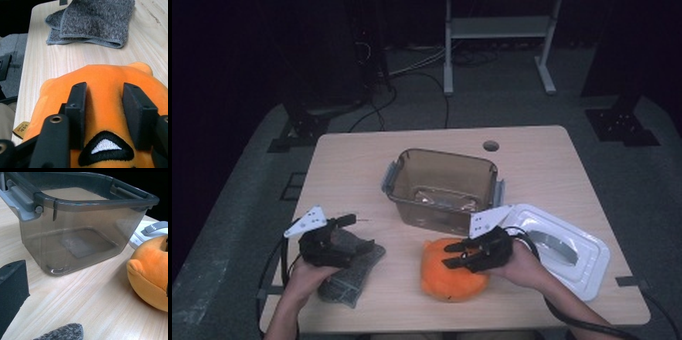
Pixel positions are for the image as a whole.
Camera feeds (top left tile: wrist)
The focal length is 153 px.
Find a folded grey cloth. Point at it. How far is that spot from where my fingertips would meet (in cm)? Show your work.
Where the fingertips would meet: pixel (101, 92), depth ~ 11.2 cm
Folded grey cloth: pixel (95, 21), depth ~ 26.2 cm
Ahead = object depth - fingertip depth = 26.2 - 11.2 = 15.0 cm
Right of the fingertips ~ 0.2 cm
Down from the fingertips ~ -11.5 cm
Distance = sqrt(ahead**2 + right**2 + down**2) = sqrt(15.0**2 + 0.2**2 + (-11.5)**2) = 18.9 cm
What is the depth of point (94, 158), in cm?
7.1
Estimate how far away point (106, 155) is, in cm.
7.1
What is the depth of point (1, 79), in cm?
119.5
